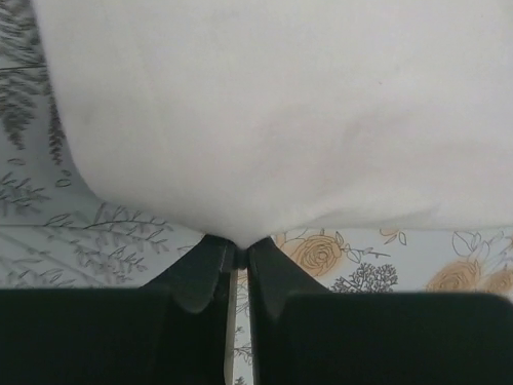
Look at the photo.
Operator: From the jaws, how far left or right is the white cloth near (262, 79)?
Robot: Right 8 millimeters.
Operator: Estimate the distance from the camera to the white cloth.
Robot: 147 millimeters.
